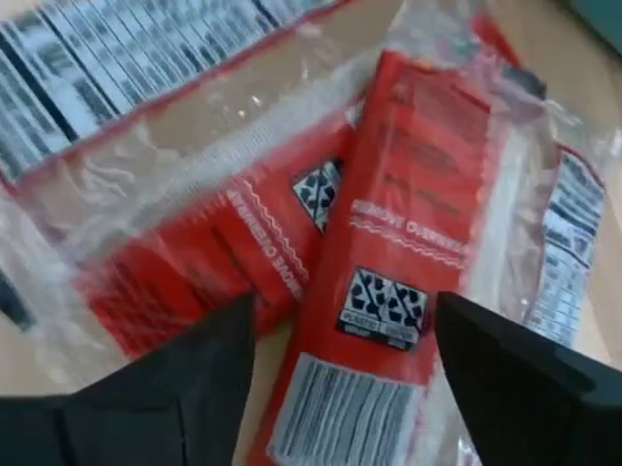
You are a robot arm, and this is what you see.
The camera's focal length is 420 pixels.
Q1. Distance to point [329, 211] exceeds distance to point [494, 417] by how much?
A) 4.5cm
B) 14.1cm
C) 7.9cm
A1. A)

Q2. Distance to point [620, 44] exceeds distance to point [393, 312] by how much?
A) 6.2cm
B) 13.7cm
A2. A)

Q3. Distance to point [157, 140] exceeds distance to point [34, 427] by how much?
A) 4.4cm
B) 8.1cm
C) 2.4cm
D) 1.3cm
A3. B)

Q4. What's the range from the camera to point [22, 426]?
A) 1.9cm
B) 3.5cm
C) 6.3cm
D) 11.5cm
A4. B)

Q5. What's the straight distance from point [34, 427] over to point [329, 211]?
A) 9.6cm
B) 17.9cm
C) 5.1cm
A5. A)

